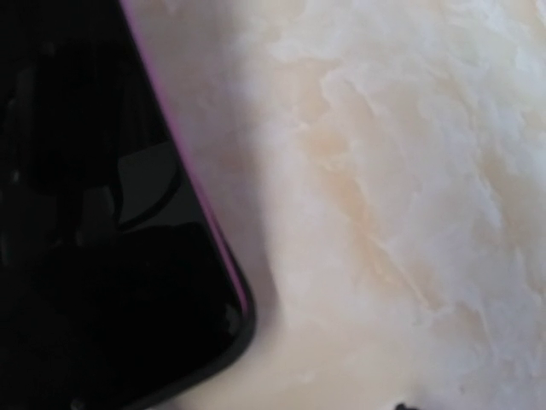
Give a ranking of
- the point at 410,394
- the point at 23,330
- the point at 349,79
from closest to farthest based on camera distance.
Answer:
the point at 23,330
the point at 410,394
the point at 349,79

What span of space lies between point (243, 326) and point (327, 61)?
0.08 meters

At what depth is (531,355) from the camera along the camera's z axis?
0.379 ft

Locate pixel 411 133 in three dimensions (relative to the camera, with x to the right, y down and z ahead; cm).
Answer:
(4.3, -2.1, 12.6)

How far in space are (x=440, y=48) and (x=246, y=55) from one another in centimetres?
6.7

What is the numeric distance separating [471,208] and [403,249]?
2.7cm

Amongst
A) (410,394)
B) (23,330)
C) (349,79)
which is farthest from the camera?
(349,79)

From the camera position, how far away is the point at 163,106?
11.5 centimetres

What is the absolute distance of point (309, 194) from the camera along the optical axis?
11.6 centimetres

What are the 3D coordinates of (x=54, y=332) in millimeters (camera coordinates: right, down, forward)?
(-47, 28, 88)

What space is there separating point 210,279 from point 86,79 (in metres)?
0.06

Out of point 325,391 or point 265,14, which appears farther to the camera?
point 265,14

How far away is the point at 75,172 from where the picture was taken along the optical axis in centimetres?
9.9

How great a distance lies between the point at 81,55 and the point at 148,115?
0.03 meters

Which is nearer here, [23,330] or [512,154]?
[23,330]

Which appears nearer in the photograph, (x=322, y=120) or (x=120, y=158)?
(x=120, y=158)

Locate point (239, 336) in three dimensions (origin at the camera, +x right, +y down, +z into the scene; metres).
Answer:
(-0.007, 0.030, 0.098)

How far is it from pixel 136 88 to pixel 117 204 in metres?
0.03

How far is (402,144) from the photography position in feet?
0.41

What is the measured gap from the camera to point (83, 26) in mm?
111

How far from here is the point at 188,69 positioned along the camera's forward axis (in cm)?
12.0

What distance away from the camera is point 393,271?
11.5cm

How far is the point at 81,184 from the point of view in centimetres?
9.8
